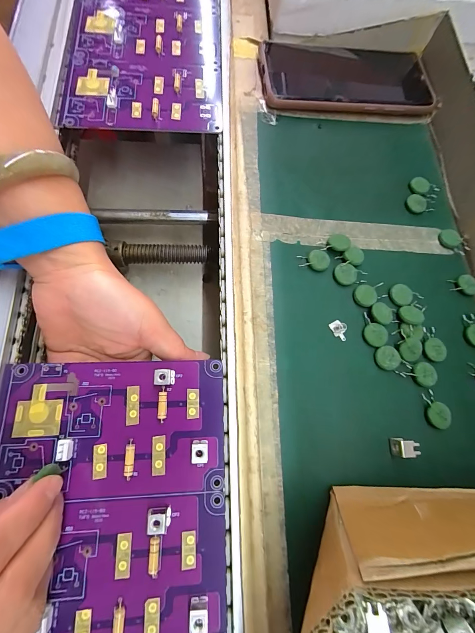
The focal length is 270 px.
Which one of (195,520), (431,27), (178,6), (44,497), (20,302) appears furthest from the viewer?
(178,6)

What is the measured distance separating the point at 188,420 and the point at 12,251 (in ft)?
0.492

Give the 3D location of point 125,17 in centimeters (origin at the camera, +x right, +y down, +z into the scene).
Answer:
(-11.7, -31.4, 28.9)

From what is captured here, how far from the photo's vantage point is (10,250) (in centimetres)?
16.4

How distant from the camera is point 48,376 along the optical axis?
183mm

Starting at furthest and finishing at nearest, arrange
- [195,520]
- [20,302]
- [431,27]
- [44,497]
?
[431,27] → [20,302] → [195,520] → [44,497]

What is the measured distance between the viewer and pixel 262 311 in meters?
0.193

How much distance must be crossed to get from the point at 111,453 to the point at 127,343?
70mm

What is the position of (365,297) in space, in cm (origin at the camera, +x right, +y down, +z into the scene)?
(9.5, -1.4, 20.3)

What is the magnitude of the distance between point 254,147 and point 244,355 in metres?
0.177

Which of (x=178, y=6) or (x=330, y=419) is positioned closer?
(x=330, y=419)

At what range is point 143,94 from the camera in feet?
0.851

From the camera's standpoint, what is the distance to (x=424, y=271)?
0.221m

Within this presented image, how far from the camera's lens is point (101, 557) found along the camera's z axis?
160 mm

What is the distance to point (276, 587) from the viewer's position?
0.151 metres

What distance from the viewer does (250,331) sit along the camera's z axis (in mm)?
190

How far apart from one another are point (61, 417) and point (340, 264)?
22.0 cm

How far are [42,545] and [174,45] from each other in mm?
419

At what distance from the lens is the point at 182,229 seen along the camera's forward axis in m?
0.344

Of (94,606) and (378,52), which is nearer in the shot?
(94,606)

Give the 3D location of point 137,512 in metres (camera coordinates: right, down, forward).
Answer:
(-0.061, 0.119, 0.167)

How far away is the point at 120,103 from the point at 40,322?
215mm

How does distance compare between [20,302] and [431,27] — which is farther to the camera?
[431,27]
